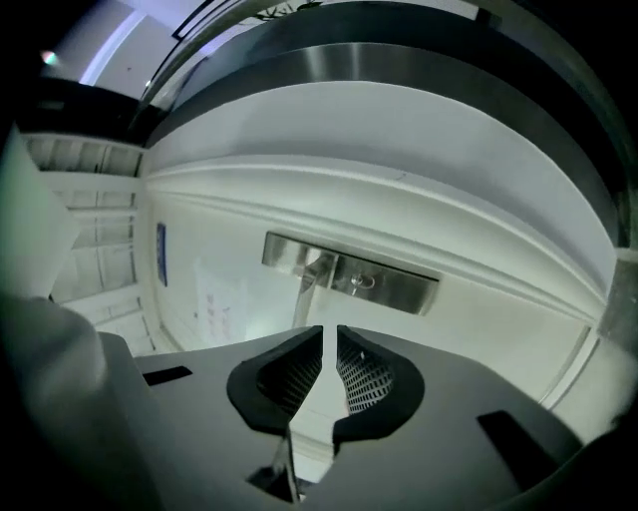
Does the key @ x=365, y=282 or pixel x=440, y=212 sit farther from the camera?
Answer:
the key @ x=365, y=282
At what distance from the camera does pixel x=287, y=170 appear? (Unit: centimetres) No need to be exact. Write numbers in words.
Answer:
twenty-one centimetres
How much farther from the camera is pixel x=230, y=201 than pixel x=276, y=183? (Unit: centimetres) No need to be exact. Write numbers in words.
Answer:
five centimetres
checking depth order, pixel x=331, y=270 or pixel x=205, y=323 nearer the camera?
Answer:
pixel x=331, y=270
How far off is pixel x=276, y=183 from the key @ x=365, y=282? (Unit: centimetres) No need to be exact. Write numbers in words.
Answer:
twenty-two centimetres
depth of pixel x=251, y=227
(Unit: centimetres) No need to be exact. Write numbers in words.
Answer:
thirty centimetres
Now find how far pixel x=251, y=227 is from pixel x=331, y=270. (Unit: centimetres) No need to be exact. Write numbers in words.
Answer:
nineteen centimetres
